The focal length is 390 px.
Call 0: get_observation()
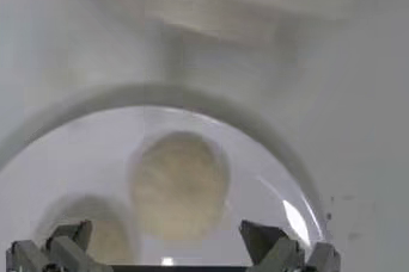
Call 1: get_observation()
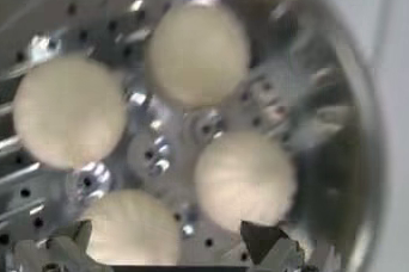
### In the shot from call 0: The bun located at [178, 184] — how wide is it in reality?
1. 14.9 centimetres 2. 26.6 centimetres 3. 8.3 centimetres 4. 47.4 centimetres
3. 8.3 centimetres

